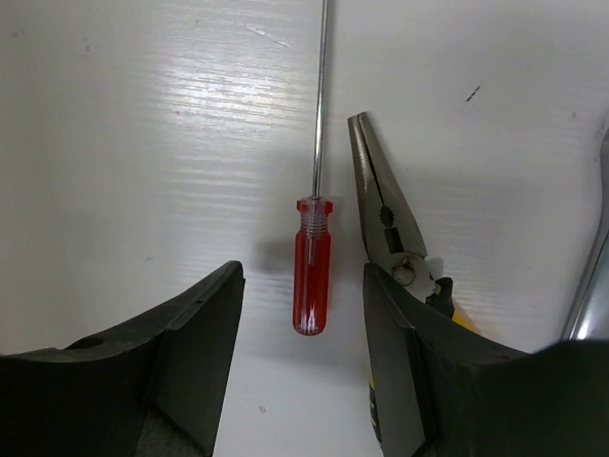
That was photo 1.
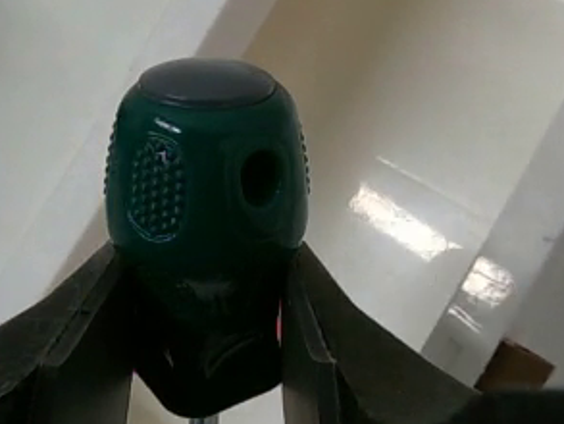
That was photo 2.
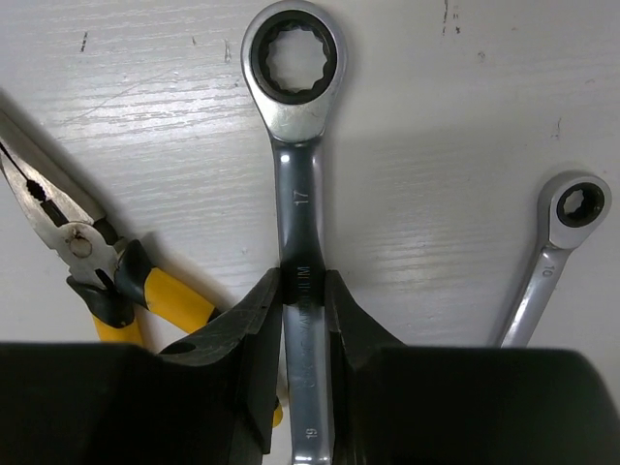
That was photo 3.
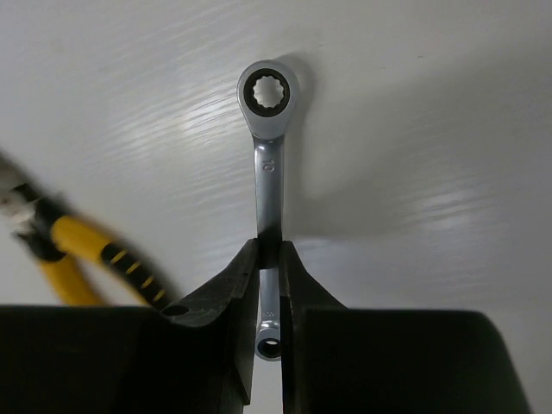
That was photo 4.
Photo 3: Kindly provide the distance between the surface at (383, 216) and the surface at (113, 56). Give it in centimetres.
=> 10.5 centimetres.
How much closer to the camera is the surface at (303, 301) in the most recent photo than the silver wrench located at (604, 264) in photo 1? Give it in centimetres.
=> 6.6 centimetres.
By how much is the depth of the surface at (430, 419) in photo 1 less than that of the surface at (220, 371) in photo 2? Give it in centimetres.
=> 7.0 centimetres.
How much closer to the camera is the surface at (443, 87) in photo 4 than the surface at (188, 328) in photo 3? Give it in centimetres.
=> 2.1 centimetres.
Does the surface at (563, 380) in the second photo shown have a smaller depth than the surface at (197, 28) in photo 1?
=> No.
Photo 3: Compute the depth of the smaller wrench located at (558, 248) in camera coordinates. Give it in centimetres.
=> 13.6 centimetres.
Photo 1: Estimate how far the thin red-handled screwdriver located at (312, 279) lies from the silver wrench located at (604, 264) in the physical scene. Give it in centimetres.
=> 11.0 centimetres.
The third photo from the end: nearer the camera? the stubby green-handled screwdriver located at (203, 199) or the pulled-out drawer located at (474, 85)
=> The stubby green-handled screwdriver.
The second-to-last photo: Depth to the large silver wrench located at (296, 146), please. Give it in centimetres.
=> 12.5 centimetres.
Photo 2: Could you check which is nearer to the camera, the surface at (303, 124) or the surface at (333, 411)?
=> The surface at (333, 411).
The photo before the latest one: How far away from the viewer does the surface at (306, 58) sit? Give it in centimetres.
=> 12.2 centimetres.
